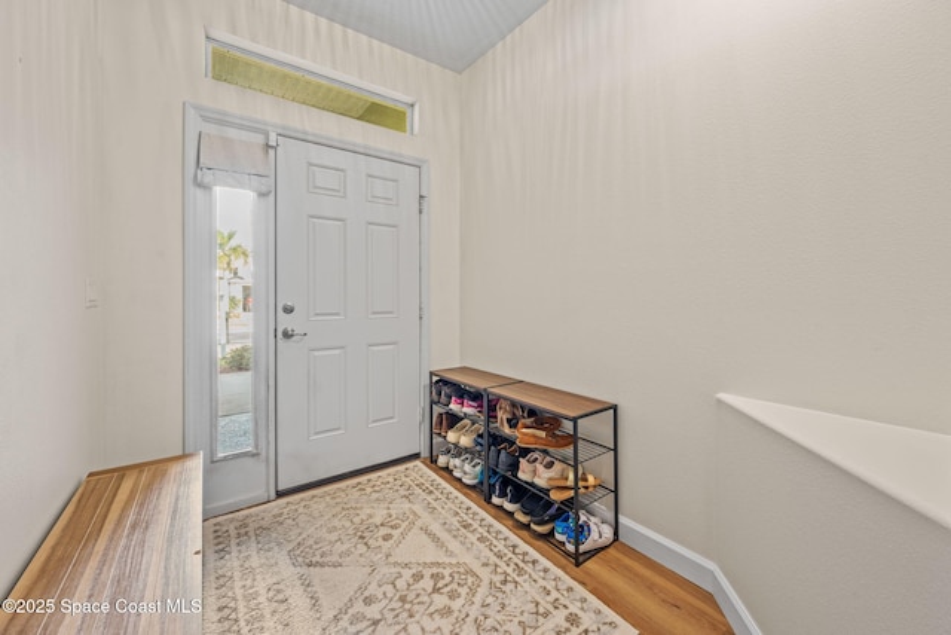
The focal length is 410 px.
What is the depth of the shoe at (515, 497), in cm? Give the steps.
Opposite edges: (519, 486), (507, 512)
True span parallel to the image plane: about 14.6 cm
Apparent span = sqrt((519 - 507)^2 + (512 - 486)^2) = 29 px
Depth = focal length * true span / apparent span = 410 * 14.6 / 29 = 206.4 cm
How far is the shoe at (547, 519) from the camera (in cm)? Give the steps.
Opposite edges: (557, 504), (536, 533)
True span parallel to the image plane: about 17.5 cm
Apparent span = sqrt((557 - 536)^2 + (533 - 504)^2) = 36 px
Depth = focal length * true span / apparent span = 410 * 17.5 / 36 = 199.3 cm
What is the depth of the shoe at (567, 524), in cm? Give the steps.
Opposite edges: (553, 529), (589, 529)
True span parallel to the image plane: about 16.9 cm
Apparent span = 589 - 553 = 36 px
Depth = focal length * true span / apparent span = 410 * 16.9 / 36 = 192.5 cm
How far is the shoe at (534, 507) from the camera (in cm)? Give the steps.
Opposite edges: (540, 496), (521, 523)
True span parallel to the image plane: about 16.8 cm
Apparent span = sqrt((540 - 521)^2 + (523 - 496)^2) = 33 px
Depth = focal length * true span / apparent span = 410 * 16.8 / 33 = 208.7 cm
